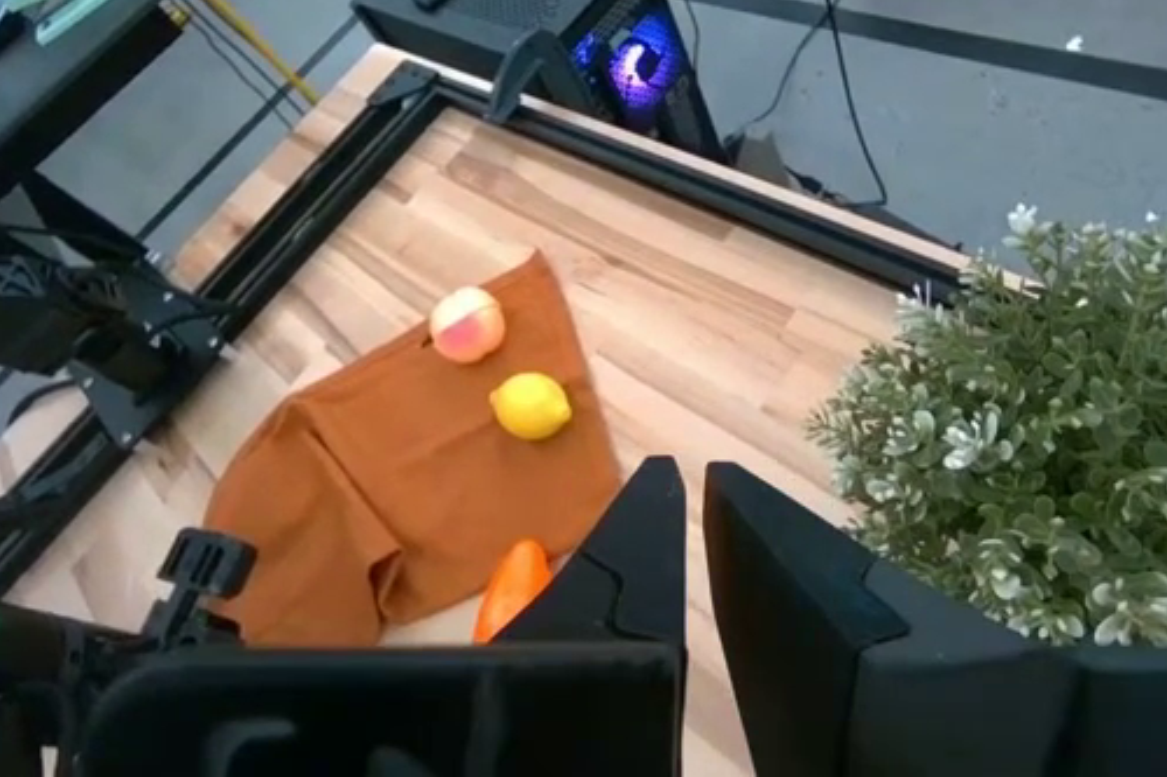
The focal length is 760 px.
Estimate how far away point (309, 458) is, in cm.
57.0
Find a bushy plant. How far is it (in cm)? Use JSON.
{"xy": [1088, 437], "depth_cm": 20.8}
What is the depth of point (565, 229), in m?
0.60
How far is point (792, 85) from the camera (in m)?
1.72
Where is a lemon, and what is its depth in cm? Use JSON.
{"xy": [528, 400], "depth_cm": 48.4}
